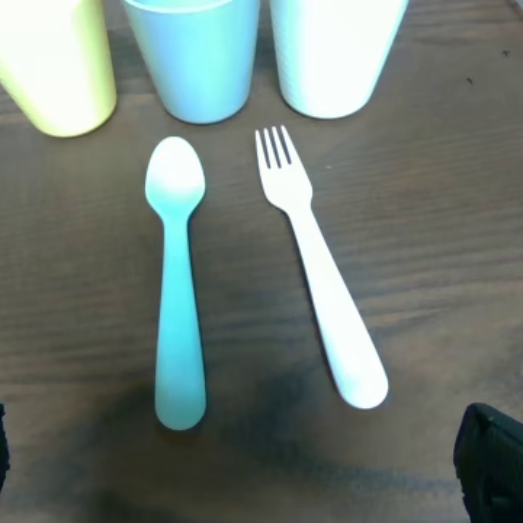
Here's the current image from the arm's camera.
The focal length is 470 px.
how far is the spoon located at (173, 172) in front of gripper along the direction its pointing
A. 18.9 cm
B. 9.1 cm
A

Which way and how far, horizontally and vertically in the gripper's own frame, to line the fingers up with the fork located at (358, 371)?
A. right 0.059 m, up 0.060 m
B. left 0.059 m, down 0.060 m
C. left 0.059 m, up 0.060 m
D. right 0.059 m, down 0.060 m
D

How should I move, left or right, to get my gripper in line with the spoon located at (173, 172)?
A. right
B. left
B

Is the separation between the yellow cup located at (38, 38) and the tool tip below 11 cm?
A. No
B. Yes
A

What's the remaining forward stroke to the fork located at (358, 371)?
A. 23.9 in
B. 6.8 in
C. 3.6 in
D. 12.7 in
C

